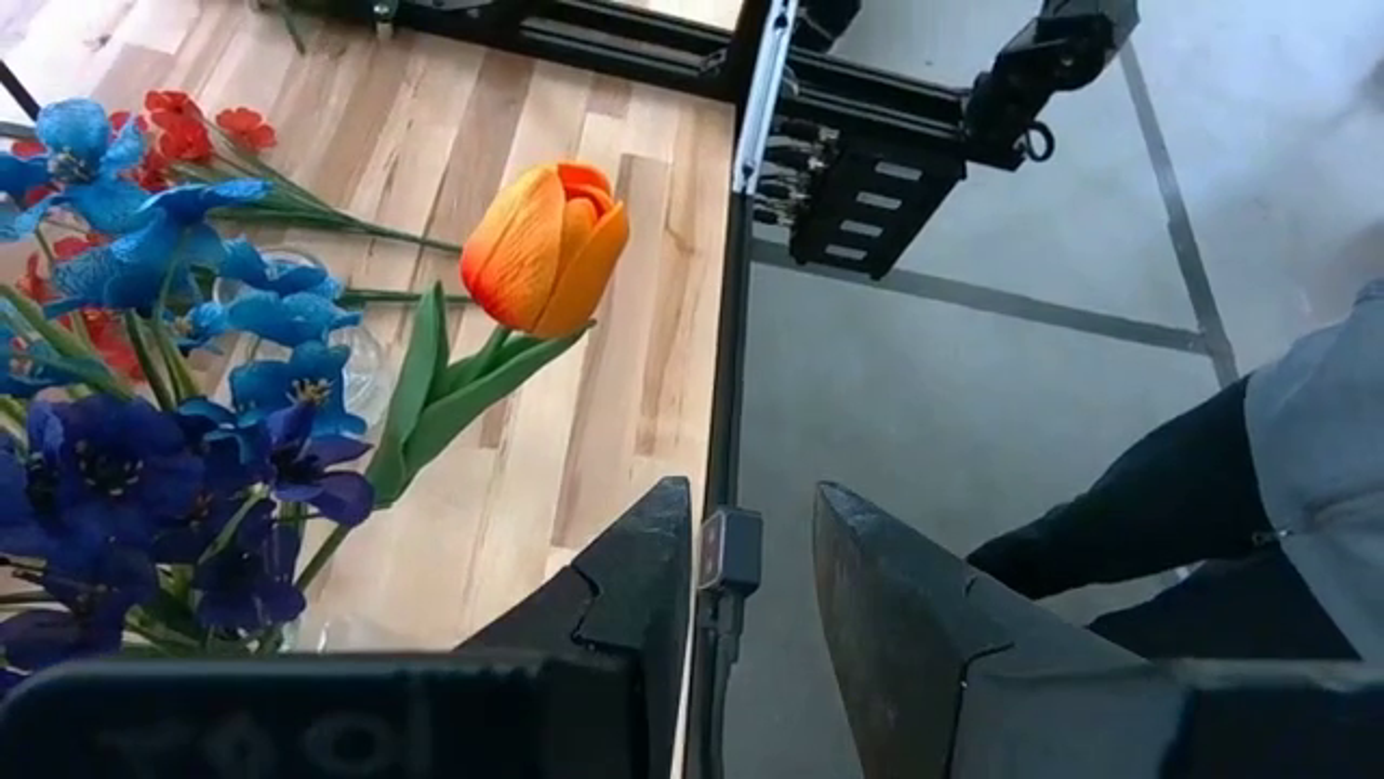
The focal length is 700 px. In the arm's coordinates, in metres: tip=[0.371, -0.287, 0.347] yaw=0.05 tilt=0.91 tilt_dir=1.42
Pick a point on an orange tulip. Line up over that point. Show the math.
Orange tulip: at (550, 239)
Where the gripper would land: (566, 724)
Offset right in the image ≈ -0.039 m
Offset up in the image ≈ 0.069 m
Image right, in the arm's axes = (cos(yaw), sin(yaw)) = (cos(0.05), sin(0.05)) = (0.999, 0.050)
Image up, in the arm's axes = (-sin(yaw), cos(yaw)) = (-0.050, 0.999)
Move = offset right × image right + offset up × image up = -0.039 × (0.999, 0.050) + 0.069 × (-0.050, 0.999) = (-0.042, 0.067) m
New position = tip + move = (0.371, -0.287) + (-0.042, 0.067) = (0.329, -0.220) m
Distance to move = √((-0.042)² + 0.067²) = 0.079 m
Lined up before moving (within 0.02 m)? 0.079 ≥ 0.02, so no
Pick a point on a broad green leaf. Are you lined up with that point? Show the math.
Broad green leaf: at (448, 412)
Where the gripper would land: (566, 724)
Offset right in the image ≈ -0.061 m
Offset up in the image ≈ 0.056 m
Image right, in the arm's axes = (cos(yaw), sin(yaw)) = (cos(0.05), sin(0.05)) = (0.999, 0.050)
Image up, in the arm's axes = (-sin(yaw), cos(yaw)) = (-0.050, 0.999)
Move = offset right × image right + offset up × image up = -0.061 × (0.999, 0.050) + 0.056 × (-0.050, 0.999) = (-0.064, 0.053) m
New position = tip + move = (0.371, -0.287) + (-0.064, 0.053) = (0.307, -0.234) m
Distance to move = √((-0.064)² + 0.053²) = 0.083 m
Lined up (within 0.02 m)? 0.083 ≥ 0.02, so no
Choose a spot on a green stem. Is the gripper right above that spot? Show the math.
Green stem: at (132, 317)
Where the gripper would land: (566, 724)
Offset right in the image ≈ -0.142 m
Offset up in the image ≈ 0.069 m
Image right, in the arm's axes = (cos(yaw), sin(yaw)) = (cos(0.05), sin(0.05)) = (0.999, 0.050)
Image up, in the arm's axes = (-sin(yaw), cos(yaw)) = (-0.050, 0.999)
Move = offset right × image right + offset up × image up = -0.142 × (0.999, 0.050) + 0.069 × (-0.050, 0.999) = (-0.145, 0.062) m
New position = tip + move = (0.371, -0.287) + (-0.145, 0.062) = (0.226, -0.225) m
Distance to move = √((-0.145)² + 0.062²) = 0.158 m
Lined up (within 0.02 m)? 0.158 ≥ 0.02, so no
